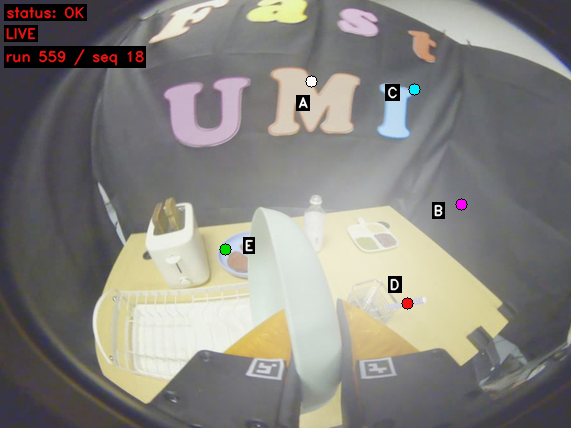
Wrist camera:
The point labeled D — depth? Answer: 11.4 inches
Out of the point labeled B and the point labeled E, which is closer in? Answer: The point labeled E
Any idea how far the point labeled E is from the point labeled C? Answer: 43.2 inches
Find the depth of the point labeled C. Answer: 26.9 inches
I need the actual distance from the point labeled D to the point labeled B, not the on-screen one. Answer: 35.8 inches
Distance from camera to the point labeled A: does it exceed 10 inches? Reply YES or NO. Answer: YES
